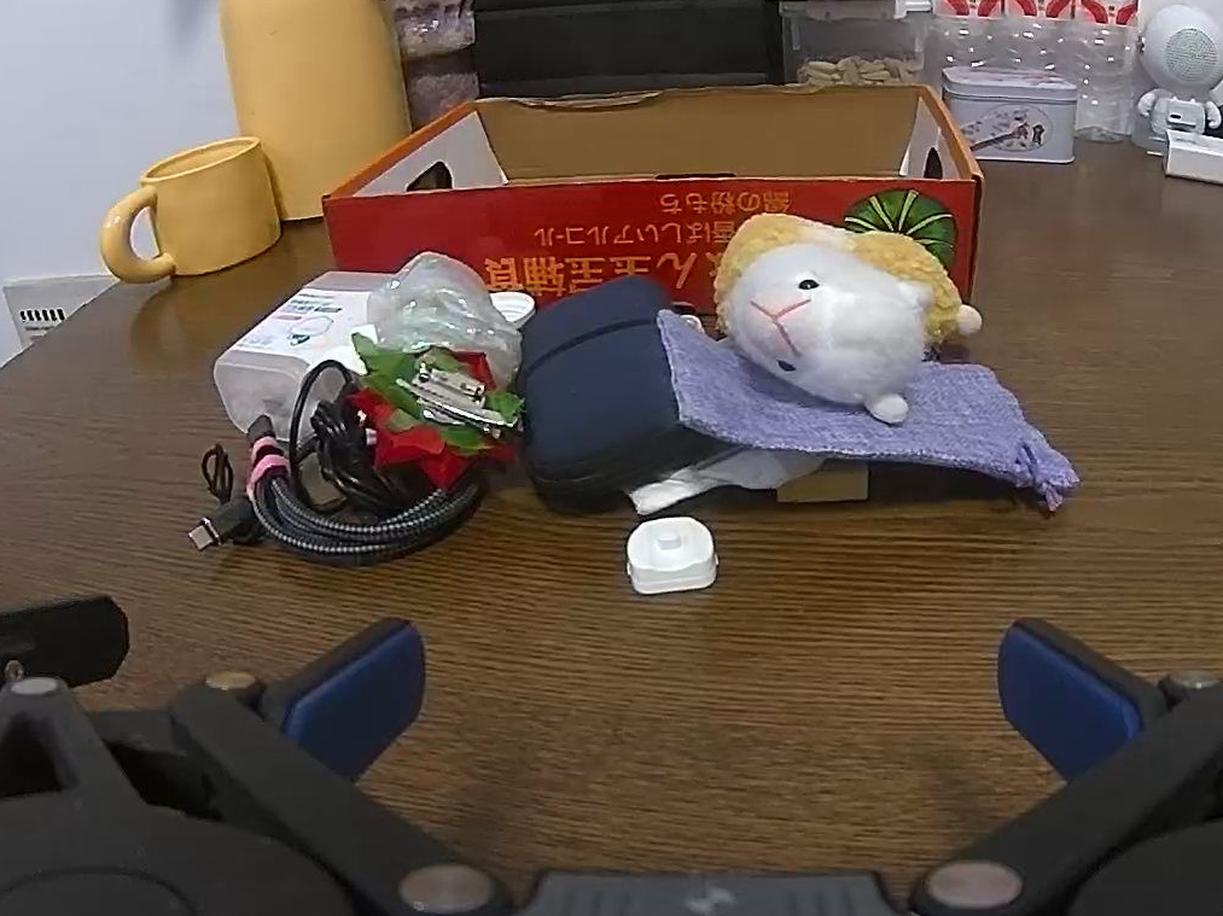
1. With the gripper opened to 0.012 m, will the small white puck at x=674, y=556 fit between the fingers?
No
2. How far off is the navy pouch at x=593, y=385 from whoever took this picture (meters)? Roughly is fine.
About 0.32 m
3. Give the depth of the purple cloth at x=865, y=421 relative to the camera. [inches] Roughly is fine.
About 12 in
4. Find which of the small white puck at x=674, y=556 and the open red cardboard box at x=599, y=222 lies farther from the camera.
The open red cardboard box
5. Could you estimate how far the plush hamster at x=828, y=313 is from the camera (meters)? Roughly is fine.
About 0.29 m
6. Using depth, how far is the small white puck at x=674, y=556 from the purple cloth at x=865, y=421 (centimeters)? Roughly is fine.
About 8 cm
